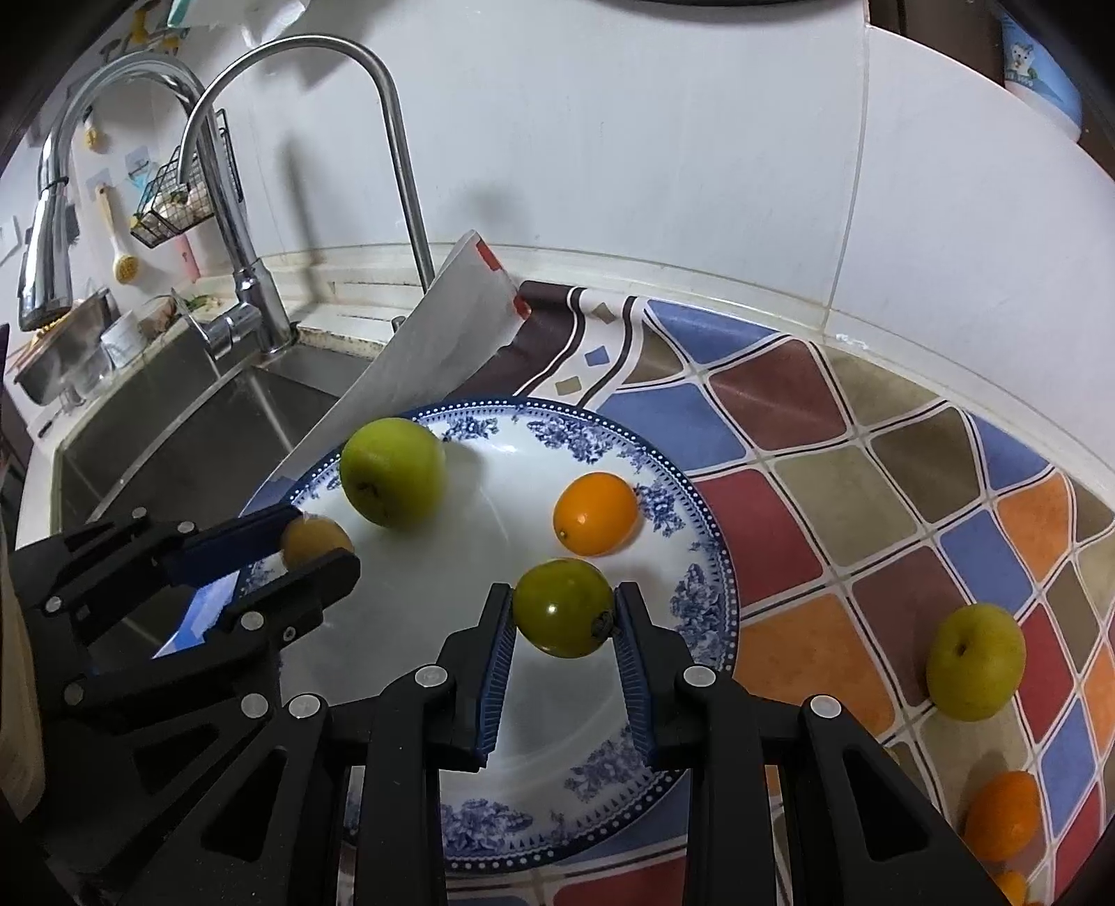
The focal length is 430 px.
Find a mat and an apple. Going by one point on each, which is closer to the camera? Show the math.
Mat: at (801, 446), depth ≈ 21.6 cm
Apple: at (393, 470), depth ≈ 16.6 cm
Compare the depths: 16.6 < 21.6
Closer: apple
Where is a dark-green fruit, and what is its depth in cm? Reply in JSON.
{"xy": [563, 608], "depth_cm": 10.8}
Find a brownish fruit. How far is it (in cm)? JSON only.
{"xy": [318, 540], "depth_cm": 13.2}
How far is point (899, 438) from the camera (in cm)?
19.8
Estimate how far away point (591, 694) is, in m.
0.14
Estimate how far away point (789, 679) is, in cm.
13.6
